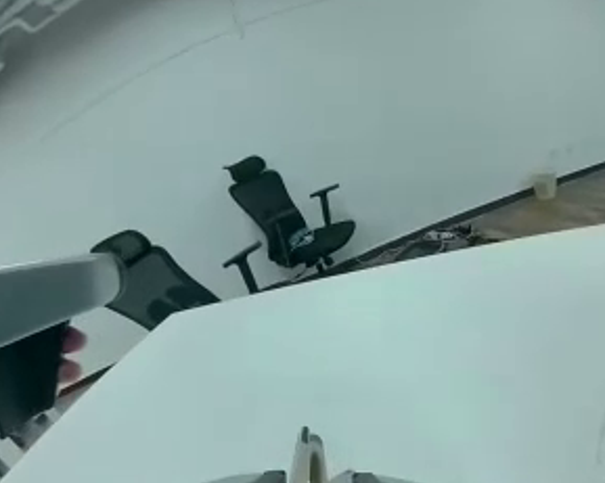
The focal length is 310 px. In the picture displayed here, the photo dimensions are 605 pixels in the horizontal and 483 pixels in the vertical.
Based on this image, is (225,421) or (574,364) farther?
(225,421)

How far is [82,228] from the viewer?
2.313 m

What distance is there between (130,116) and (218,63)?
739 millimetres

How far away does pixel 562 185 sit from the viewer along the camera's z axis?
2636 millimetres

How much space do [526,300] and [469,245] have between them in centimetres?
205.5

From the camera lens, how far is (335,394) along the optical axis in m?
0.262

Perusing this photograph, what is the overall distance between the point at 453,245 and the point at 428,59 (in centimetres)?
152.9

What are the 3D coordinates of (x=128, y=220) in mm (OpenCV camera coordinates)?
(-1354, -205, 2352)

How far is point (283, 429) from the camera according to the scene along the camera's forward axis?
0.798 ft

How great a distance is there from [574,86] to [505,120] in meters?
0.972

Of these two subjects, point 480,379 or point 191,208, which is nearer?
point 480,379

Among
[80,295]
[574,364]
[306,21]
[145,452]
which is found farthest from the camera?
[306,21]

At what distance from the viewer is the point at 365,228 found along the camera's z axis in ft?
8.486

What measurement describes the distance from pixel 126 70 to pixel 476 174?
9.484 feet

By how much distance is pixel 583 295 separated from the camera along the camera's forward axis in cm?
24.4

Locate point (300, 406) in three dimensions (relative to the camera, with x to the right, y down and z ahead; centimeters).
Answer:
(-0.3, 15.2, 26.4)

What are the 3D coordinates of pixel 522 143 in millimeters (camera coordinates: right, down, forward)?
(1960, -982, 2550)

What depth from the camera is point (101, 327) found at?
96.66 inches

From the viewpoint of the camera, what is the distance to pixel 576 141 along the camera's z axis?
2568 millimetres

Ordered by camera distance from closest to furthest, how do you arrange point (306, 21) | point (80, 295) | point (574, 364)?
point (80, 295) → point (574, 364) → point (306, 21)

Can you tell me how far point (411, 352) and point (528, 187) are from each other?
3.176 metres

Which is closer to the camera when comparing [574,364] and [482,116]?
[574,364]

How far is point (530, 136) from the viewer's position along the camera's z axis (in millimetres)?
2540
